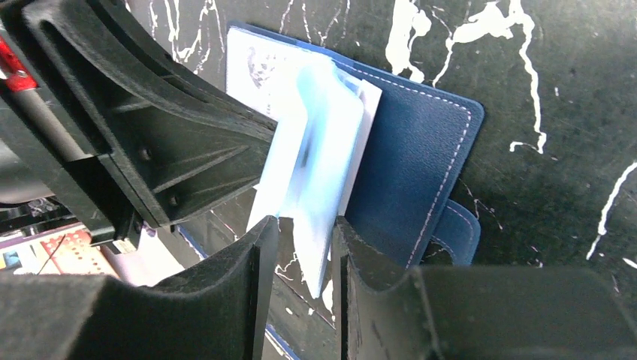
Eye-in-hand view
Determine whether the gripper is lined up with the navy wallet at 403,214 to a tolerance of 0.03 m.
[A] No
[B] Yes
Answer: A
